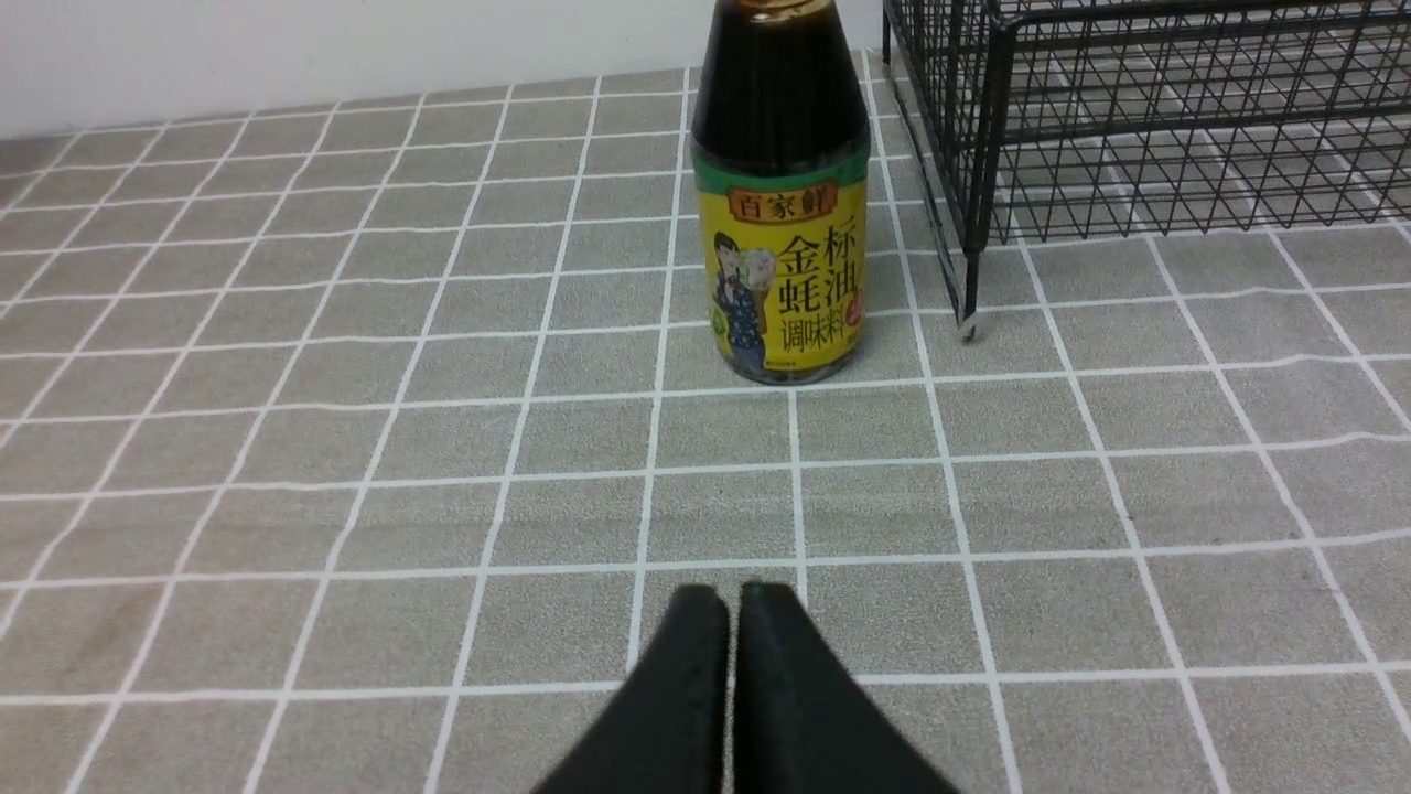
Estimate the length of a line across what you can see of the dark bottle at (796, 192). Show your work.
Real size ~ 5.5 cm
Opposite edges: (698, 192), (866, 192)
Apparent size = 866 - 698 = 168 px
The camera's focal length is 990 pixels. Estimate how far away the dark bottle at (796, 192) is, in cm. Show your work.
Depth = focal length * real size / apparent size = 990 * 5.5 / 168 = 32.4 cm
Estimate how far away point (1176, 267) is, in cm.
40.1
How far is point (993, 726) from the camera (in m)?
0.258
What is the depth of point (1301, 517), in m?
0.301
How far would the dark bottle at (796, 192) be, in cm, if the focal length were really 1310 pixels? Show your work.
Depth = focal length * real size / apparent size = 1310 * 5.5 / 168 = 42.9 cm
